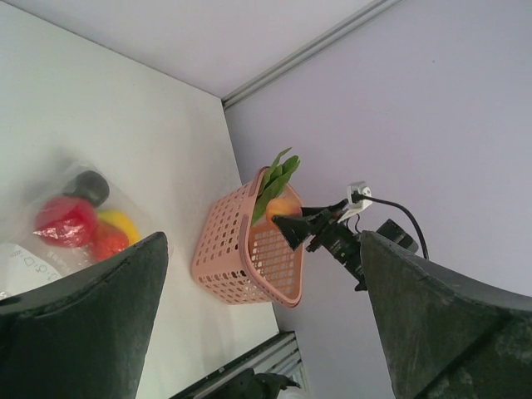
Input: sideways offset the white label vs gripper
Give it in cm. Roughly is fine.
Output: Measured left/right from the fingertips, the white label sits 28 centimeters left.
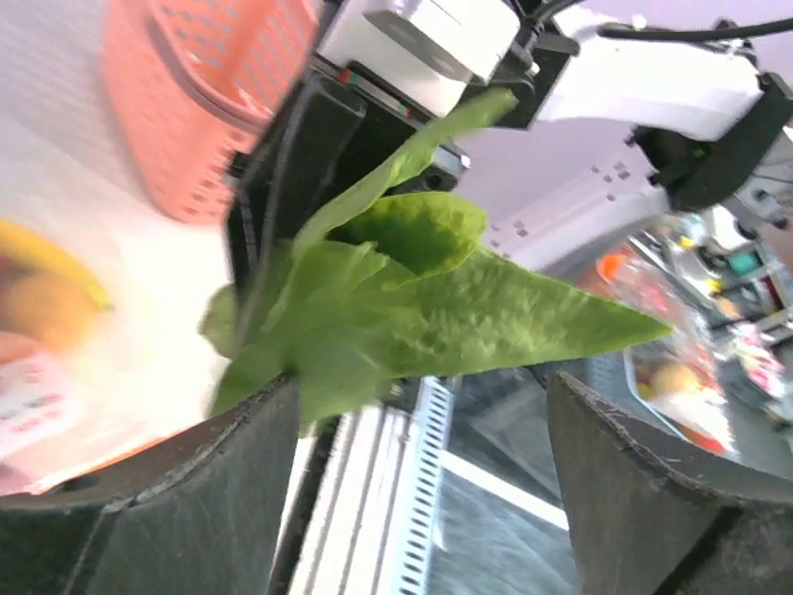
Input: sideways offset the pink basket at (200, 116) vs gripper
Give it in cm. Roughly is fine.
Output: Measured left/right from the fingertips, the pink basket sits 18 centimeters left.
